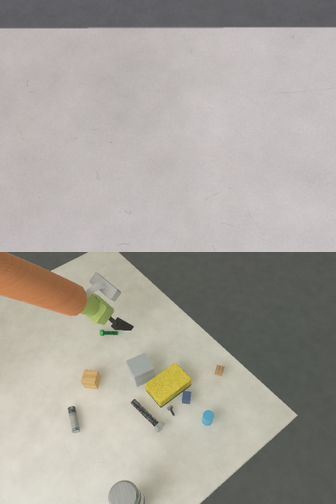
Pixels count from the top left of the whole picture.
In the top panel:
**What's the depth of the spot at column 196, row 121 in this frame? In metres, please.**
0.230 m

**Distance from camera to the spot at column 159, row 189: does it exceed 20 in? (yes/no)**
no

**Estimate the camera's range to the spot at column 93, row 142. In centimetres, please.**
23.0 cm

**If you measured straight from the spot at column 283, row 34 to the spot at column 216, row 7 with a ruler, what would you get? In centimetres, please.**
106.3 cm

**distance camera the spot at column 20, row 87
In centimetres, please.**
26.0 cm

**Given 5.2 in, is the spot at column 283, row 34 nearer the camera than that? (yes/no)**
no

